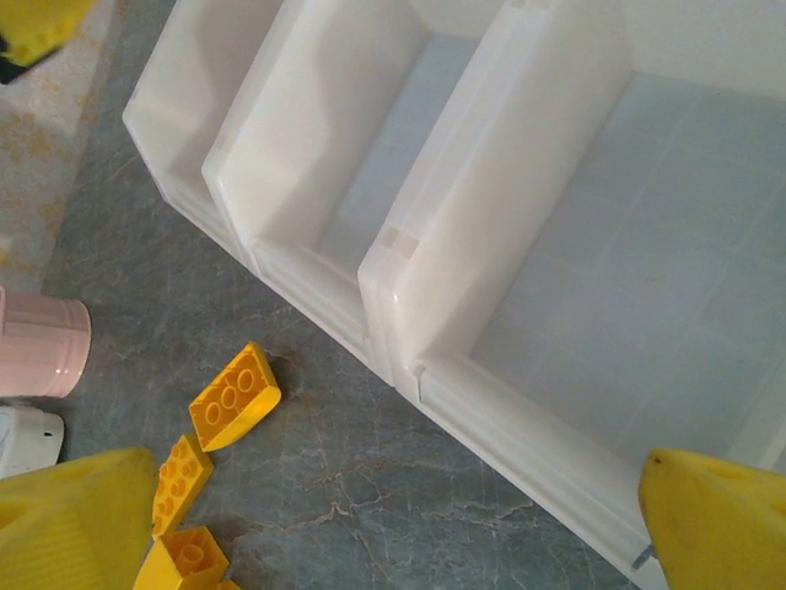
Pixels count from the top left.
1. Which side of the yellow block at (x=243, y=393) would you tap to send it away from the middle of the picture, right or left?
Right
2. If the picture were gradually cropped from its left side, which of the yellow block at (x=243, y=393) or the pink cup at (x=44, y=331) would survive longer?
The yellow block
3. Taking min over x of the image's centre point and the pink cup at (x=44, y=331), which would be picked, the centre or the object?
The object
